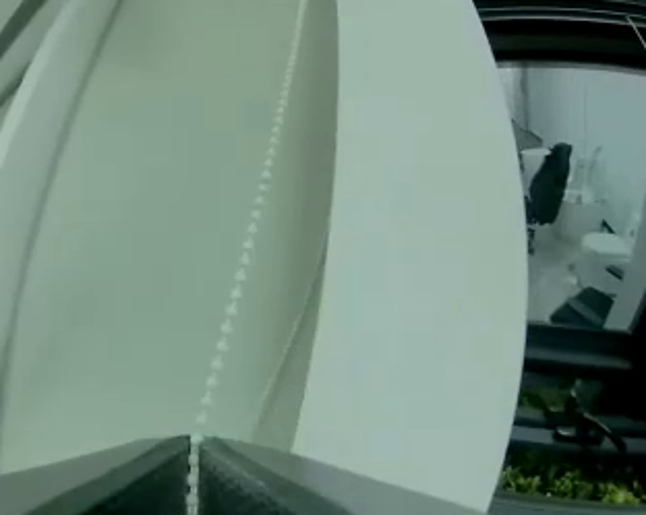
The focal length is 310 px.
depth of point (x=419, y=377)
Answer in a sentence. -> I'd say 11.5 cm.
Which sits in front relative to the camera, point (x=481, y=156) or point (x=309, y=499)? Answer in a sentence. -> Point (x=309, y=499) is the nearer one.
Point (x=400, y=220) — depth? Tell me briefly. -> 13.5 cm or so.
